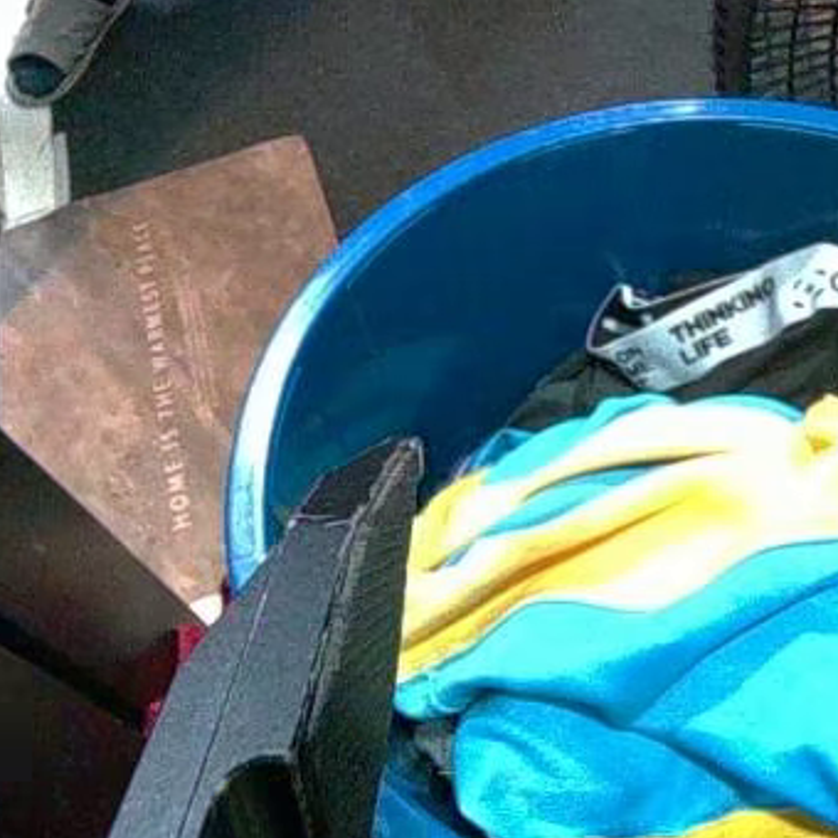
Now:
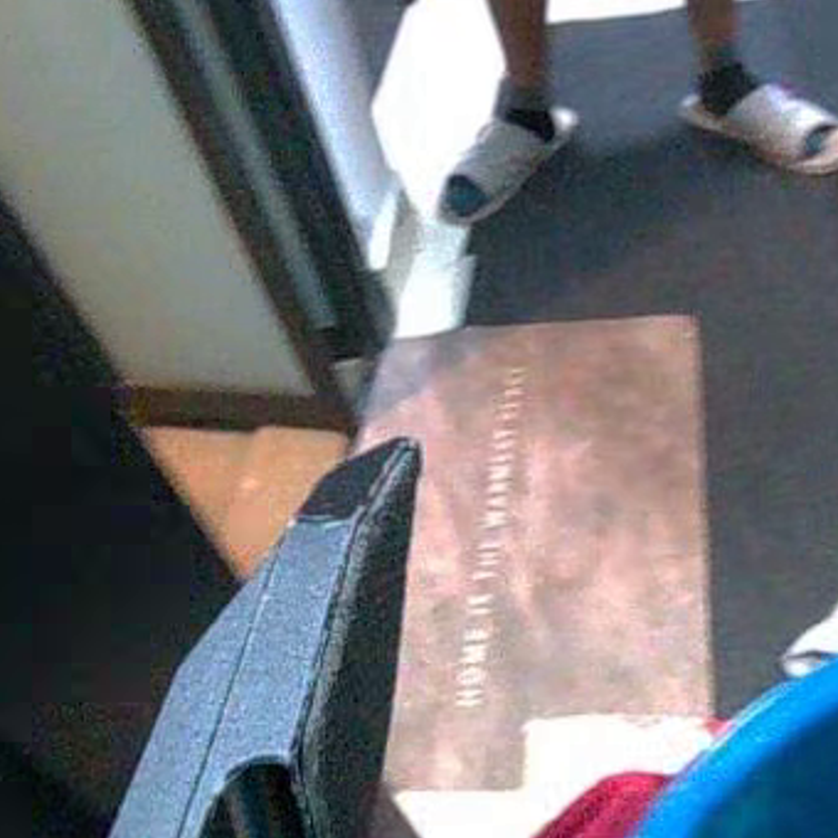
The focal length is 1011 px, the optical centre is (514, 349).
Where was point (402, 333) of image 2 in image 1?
[12, 223]
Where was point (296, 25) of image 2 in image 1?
out of view
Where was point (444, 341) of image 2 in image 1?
[58, 219]
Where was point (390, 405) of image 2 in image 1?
[19, 295]
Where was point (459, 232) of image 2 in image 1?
[42, 113]
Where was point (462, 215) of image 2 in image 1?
[40, 95]
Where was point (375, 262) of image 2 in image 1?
out of view
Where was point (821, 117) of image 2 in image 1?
out of view
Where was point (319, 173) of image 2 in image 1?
out of view
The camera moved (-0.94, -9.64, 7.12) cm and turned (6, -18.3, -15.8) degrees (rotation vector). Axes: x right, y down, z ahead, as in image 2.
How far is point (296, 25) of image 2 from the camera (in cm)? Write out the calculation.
Match in image 1: out of view, so can't triangulate
Estimated depth ~ 101.8 cm
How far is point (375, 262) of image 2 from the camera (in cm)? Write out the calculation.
Match in image 1: out of view, so can't triangulate
Estimated depth ~ 116.1 cm
